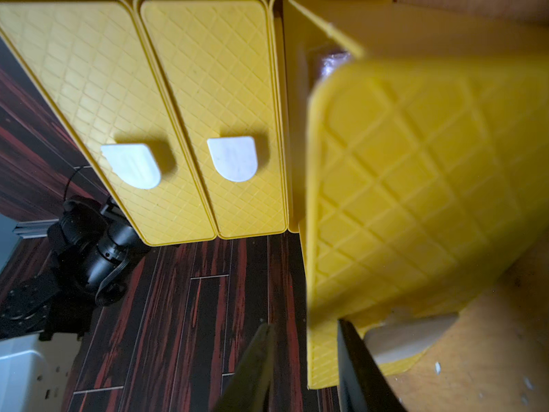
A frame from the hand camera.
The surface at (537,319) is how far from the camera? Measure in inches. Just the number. 2.5
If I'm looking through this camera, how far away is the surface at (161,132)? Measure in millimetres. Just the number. 177
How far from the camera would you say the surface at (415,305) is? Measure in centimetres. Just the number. 8.5
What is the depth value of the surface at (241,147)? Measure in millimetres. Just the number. 176
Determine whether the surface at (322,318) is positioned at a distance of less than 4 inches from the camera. yep
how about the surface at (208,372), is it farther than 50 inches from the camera nope
